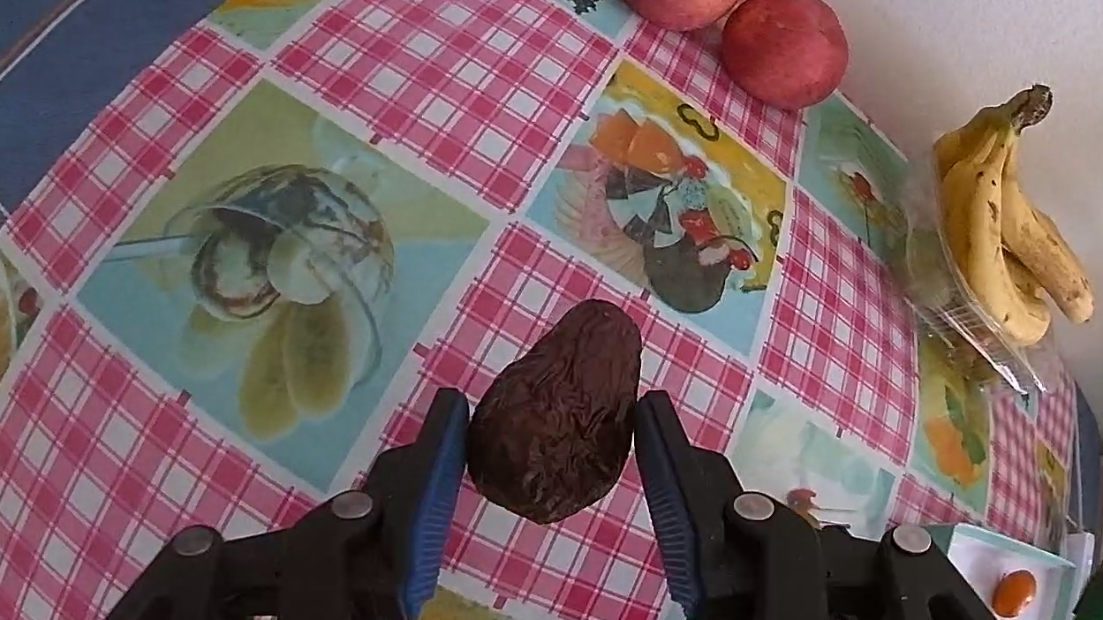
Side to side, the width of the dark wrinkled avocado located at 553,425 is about 0.034 meters.
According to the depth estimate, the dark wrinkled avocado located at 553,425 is 0.108 meters from the camera.
